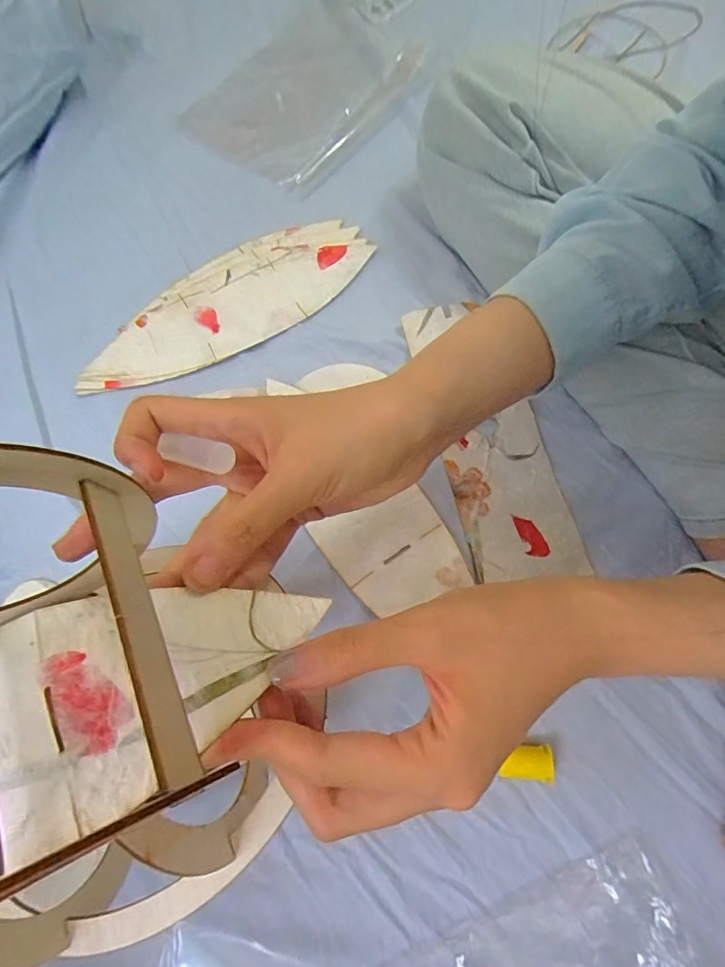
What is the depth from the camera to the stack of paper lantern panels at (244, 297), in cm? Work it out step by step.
Opposite edges: (75, 387), (368, 240)
True size parallel to the image plane ≈ 28.9 cm
Apparent size = √((368 − 75)² + (387 − 240)²) = 328 px
Focal length ≈ 480 px
Distance = focal length × true size / apparent size = 480 × 28.9 / 328 = 42.3 cm
